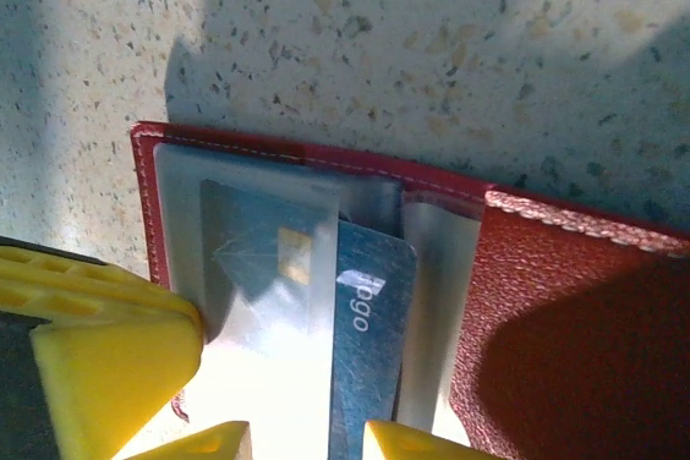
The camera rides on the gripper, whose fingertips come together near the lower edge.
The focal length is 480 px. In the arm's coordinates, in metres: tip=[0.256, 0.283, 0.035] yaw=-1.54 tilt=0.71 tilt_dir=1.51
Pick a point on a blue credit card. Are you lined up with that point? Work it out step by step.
Blue credit card: pixel (376, 262)
Going straight down, the gripper lands at: (348, 409)
Gap right in the picture: about 0.006 m
Gap up in the picture: about 0.036 m
Picture right, in the arm's axes = (cos(yaw), sin(yaw)) = (cos(-1.54), sin(-1.54)) = (0.031, -1.000)
Picture up, in the arm's axes = (-sin(yaw), cos(yaw)) = (1.000, 0.031)
Move = gap right * picture right + gap up * picture up = 0.006 * (0.031, -1.000) + 0.036 * (1.000, 0.031) = (0.036, -0.005) m
Target = tip + move = (0.256, 0.283) + (0.036, -0.005) = (0.292, 0.278) m
Length of the move = sqrt(0.036^2 + (-0.005)^2) = 0.036 m
Lined up (within 0.02 m)? 0.036 >= 0.02, so no
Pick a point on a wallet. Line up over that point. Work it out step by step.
Wallet: pixel (563, 381)
Going straight down, the gripper lands at: (348, 409)
Gap right in the picture: about 0.038 m
Gap up in the picture: about 0.022 m
Picture right, in the arm's axes = (cos(yaw), sin(yaw)) = (cos(-1.54), sin(-1.54)) = (0.031, -1.000)
Picture up, in the arm's axes = (-sin(yaw), cos(yaw)) = (1.000, 0.031)
Move = gap right * picture right + gap up * picture up = 0.038 * (0.031, -1.000) + 0.022 * (1.000, 0.031) = (0.023, -0.037) m
Target = tip + move = (0.256, 0.283) + (0.023, -0.037) = (0.279, 0.246) m
Length of the move = sqrt(0.023^2 + (-0.037)^2) = 0.044 m
Lined up before the move (within 0.02 m)? 0.044 >= 0.02, so no
